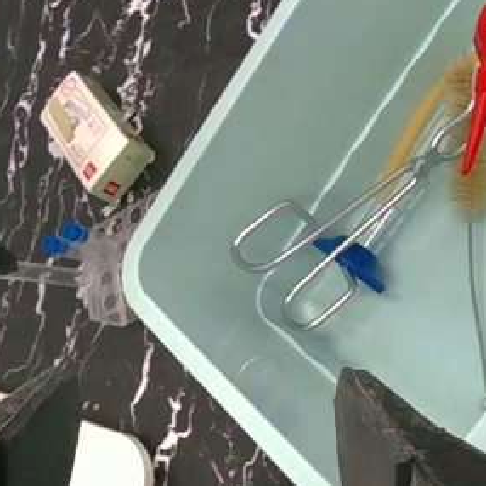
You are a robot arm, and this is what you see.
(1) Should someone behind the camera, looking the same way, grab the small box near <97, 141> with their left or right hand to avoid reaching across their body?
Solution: left
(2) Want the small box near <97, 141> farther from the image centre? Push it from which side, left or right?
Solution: right
